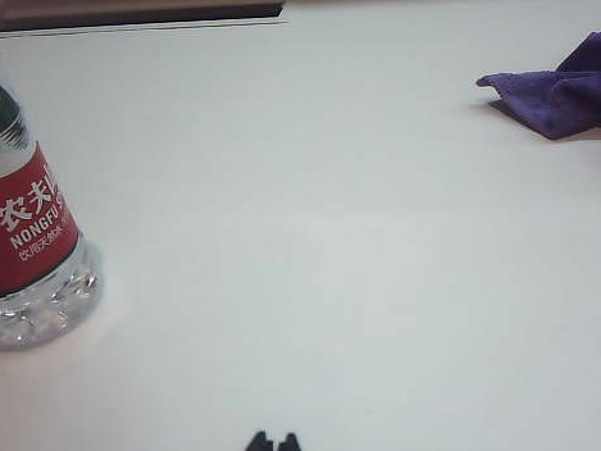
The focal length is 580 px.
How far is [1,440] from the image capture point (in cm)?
24.4

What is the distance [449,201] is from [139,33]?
43.4cm

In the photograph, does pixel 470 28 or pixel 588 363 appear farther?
pixel 470 28

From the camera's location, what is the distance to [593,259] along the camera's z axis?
282mm

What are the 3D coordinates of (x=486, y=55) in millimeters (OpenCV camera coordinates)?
(156, -143, 485)

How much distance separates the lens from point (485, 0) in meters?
0.590

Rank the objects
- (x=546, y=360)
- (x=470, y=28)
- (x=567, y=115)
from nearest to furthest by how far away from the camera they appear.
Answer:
(x=546, y=360) < (x=567, y=115) < (x=470, y=28)

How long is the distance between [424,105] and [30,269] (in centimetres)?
28.9

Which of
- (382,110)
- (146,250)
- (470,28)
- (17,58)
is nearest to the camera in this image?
(146,250)

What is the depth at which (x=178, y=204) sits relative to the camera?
1.200 ft

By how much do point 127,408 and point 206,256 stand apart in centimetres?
9.6

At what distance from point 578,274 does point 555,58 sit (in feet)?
0.855

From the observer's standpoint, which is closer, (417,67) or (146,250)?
(146,250)

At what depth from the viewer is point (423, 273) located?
28.9cm

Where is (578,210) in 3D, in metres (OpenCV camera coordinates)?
(0.152, -0.008, 0.312)

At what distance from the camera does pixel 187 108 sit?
472 millimetres

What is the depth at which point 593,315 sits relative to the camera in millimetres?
254

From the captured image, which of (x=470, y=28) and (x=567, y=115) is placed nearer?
(x=567, y=115)

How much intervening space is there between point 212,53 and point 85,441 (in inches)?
16.06

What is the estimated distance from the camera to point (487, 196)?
1.090ft

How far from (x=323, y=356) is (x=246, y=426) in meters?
0.044

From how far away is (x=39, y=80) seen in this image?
0.556 m

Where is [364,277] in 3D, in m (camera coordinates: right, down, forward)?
(0.032, 0.026, 0.292)
